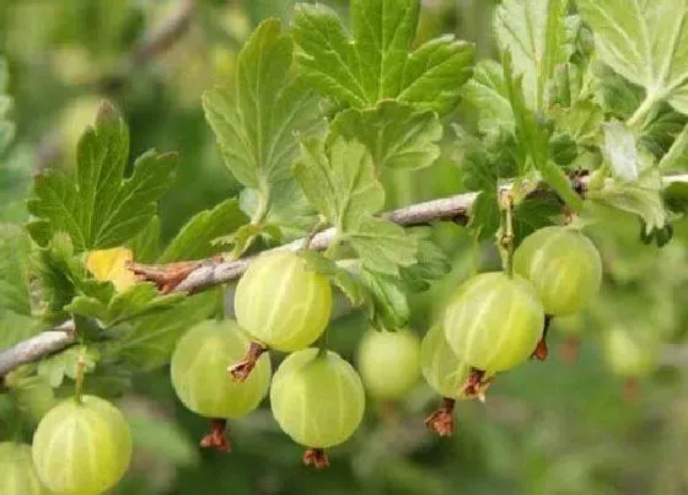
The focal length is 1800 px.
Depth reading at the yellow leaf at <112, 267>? 13 inches
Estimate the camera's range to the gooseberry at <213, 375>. 12 inches
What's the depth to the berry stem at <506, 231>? 12 inches
